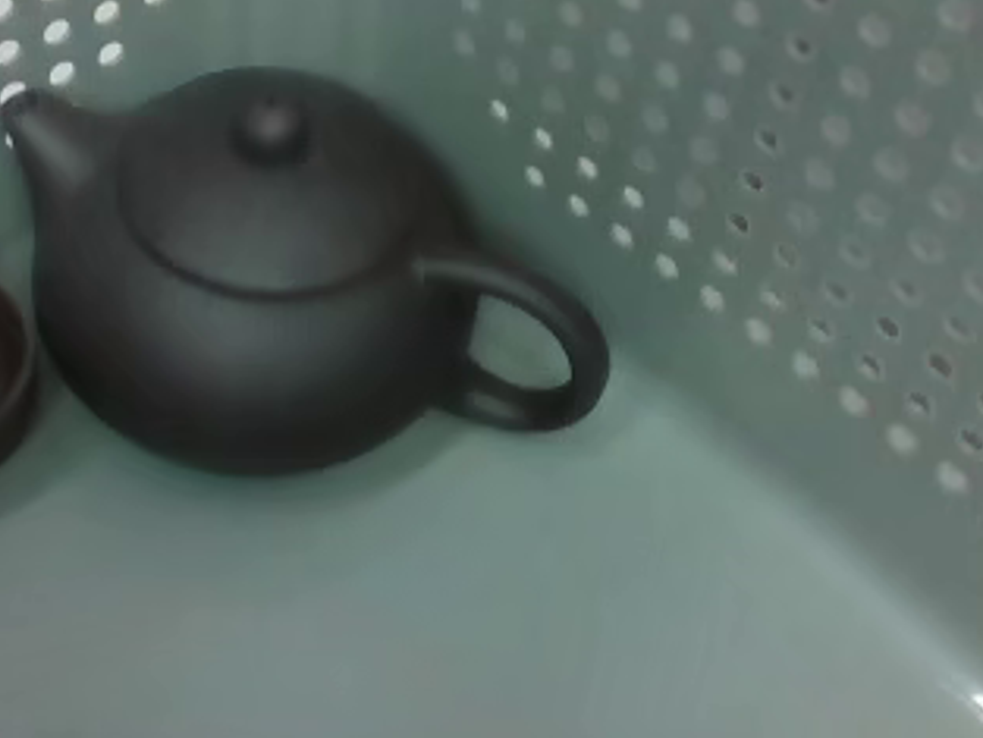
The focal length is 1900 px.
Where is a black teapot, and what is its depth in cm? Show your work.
Location: (277, 306)
Edges: (34, 303), (474, 231)
Size in the image = √((474 - 34)² + (303 - 231)²) = 446 px
Actual size ≈ 8.2 cm
Distance = focal length · actual size / size in the image = 1900 · 8.2 / 446 = 34.9 cm
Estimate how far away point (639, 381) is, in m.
0.366
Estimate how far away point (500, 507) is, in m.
0.353
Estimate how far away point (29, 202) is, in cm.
37.3
